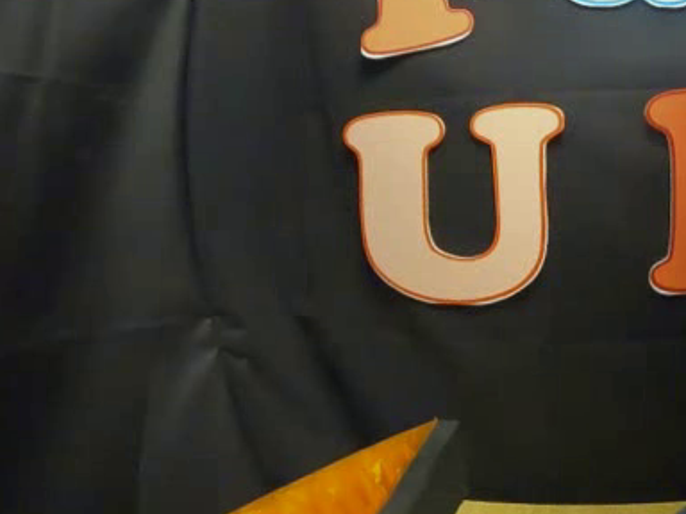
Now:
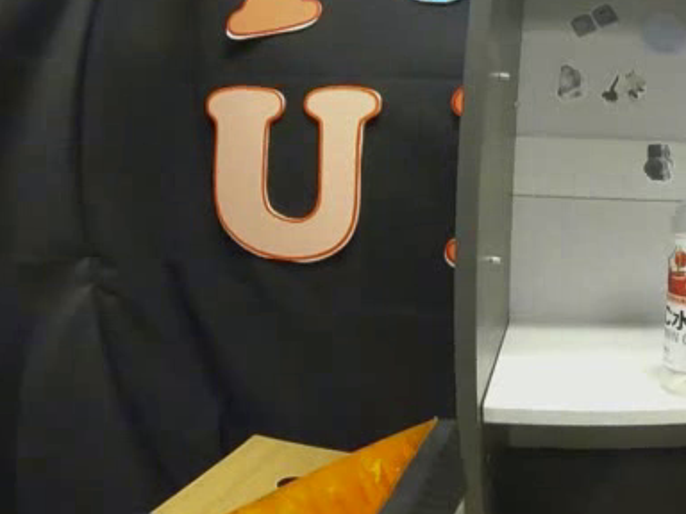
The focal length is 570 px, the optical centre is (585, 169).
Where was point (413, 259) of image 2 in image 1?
[615, 292]
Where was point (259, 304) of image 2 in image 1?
[424, 356]
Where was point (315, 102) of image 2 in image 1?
[483, 124]
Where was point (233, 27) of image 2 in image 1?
[368, 45]
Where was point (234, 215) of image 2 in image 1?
[390, 258]
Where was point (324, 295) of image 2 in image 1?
[505, 340]
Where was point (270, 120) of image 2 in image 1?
[428, 147]
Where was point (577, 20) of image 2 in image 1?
out of view
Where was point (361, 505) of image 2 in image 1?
on the gripper
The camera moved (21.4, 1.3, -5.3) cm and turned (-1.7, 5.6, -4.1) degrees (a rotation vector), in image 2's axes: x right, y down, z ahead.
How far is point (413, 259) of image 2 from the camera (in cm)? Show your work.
In image 1: (615, 292)
Lens distortion: too large to triangulate
Estimated depth ≈ 82.0 cm
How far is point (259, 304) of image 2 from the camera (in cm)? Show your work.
In image 1: (424, 356)
Lens distortion: too large to triangulate
Estimated depth ≈ 80.4 cm
